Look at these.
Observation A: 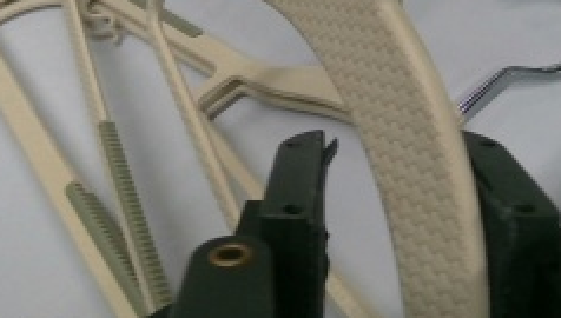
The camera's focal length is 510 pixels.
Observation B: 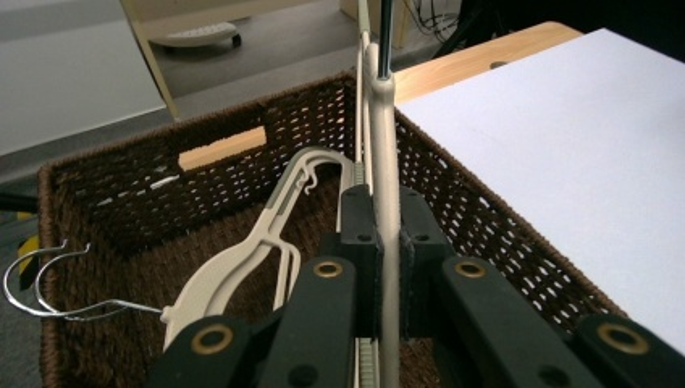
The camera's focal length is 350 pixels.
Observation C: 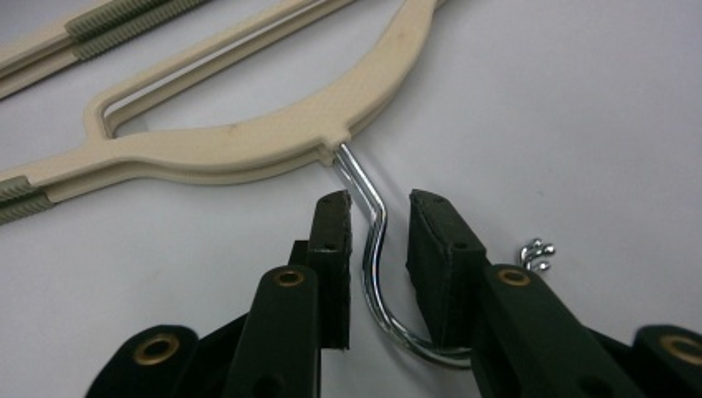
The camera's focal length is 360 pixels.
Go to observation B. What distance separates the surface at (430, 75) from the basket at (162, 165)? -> 45.6cm.
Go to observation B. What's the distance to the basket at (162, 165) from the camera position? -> 29.4cm.
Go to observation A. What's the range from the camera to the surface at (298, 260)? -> 8.0cm.
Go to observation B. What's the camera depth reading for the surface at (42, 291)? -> 18.9cm.
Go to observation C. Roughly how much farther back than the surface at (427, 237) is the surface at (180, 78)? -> 7.6cm.
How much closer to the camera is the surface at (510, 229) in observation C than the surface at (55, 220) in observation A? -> 9.6cm.
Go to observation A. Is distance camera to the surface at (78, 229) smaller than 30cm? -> Yep.
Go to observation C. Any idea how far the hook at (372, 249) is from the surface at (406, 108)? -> 5.7cm.
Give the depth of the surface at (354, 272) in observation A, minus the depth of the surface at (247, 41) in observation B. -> -168.7cm.
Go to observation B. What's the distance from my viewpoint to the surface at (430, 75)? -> 58.9cm.
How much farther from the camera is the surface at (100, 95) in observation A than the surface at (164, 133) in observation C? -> 10.0cm.
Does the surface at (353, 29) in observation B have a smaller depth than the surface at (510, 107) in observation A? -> Nope.
